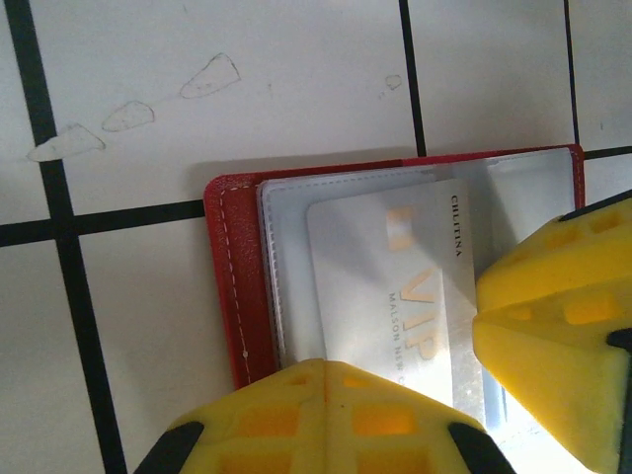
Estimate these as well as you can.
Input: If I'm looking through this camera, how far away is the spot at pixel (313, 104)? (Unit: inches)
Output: 4.1 in
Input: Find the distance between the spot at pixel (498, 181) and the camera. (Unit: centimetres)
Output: 12.4 cm
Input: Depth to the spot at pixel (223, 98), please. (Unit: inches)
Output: 3.6 in
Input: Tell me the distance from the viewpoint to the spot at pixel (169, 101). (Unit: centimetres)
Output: 8.5 cm
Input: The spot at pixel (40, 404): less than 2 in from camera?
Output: no
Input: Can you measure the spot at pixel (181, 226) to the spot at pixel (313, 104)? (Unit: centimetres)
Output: 4.7 cm
